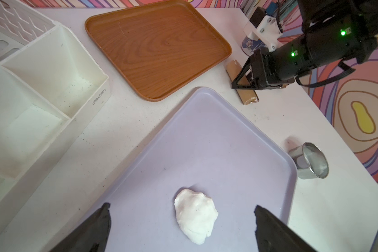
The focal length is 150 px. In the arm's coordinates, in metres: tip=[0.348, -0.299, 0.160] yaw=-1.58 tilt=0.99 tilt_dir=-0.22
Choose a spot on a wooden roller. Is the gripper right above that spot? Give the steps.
Wooden roller: at (245, 97)
Where the gripper would land: (149, 217)
Error right in the image ≈ 0.199 m
Error up in the image ≈ 0.232 m
Image right, in the arm's axes = (cos(yaw), sin(yaw)) = (cos(-1.58), sin(-1.58)) = (-0.009, -1.000)
Image up, in the arm's axes = (-sin(yaw), cos(yaw)) = (1.000, -0.009)
Move = error right * image right + error up * image up = 0.199 * (-0.009, -1.000) + 0.232 * (1.000, -0.009) = (0.230, -0.201) m
Goal = tip + move = (0.348, -0.299) + (0.230, -0.201) = (0.578, -0.500) m
Distance to move = sqrt(0.230^2 + (-0.201)^2) = 0.305 m
Lined up (within 0.02 m)? 0.305 >= 0.02, so no
